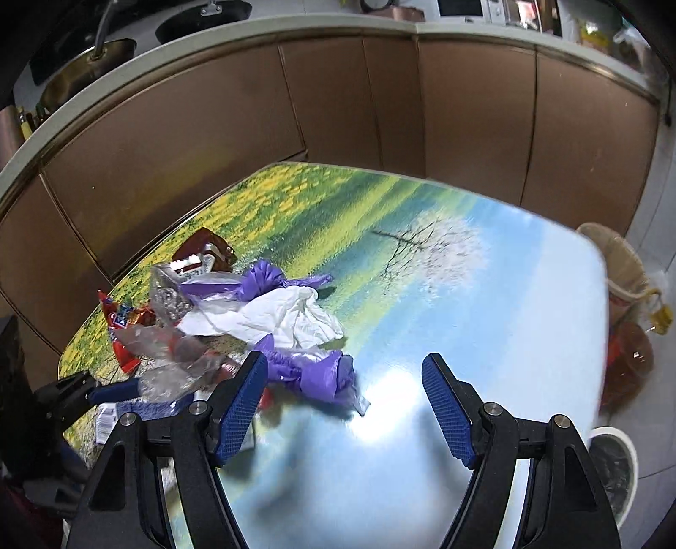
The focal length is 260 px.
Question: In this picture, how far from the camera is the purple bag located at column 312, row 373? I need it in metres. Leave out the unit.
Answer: 0.145

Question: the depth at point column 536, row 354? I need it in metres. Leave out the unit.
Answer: 0.148

